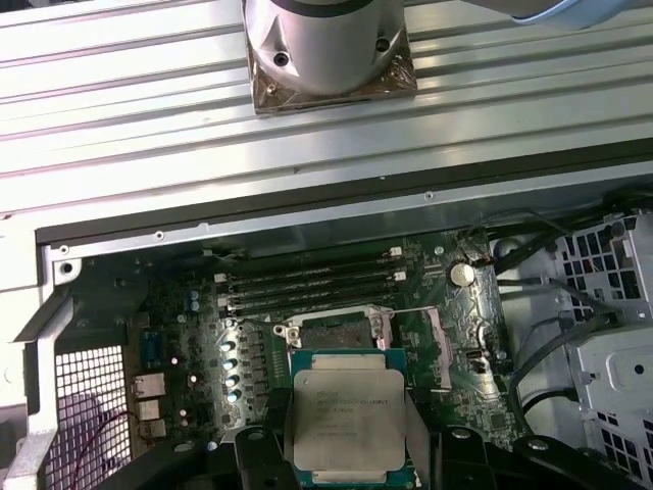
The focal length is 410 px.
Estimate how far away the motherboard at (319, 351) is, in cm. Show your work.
Actual span ≈ 30.3 cm
Opposite edges: (140, 366), (506, 337)
Span in pixels = √((506 - 140)² + (366 - 337)²) = 367 px
Distance from the camera = focal length · actual span / span in pixels = 410 · 30.3 / 367 = 33.9 cm
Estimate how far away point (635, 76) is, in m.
0.380
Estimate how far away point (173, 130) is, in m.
0.393
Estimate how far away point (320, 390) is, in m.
0.155
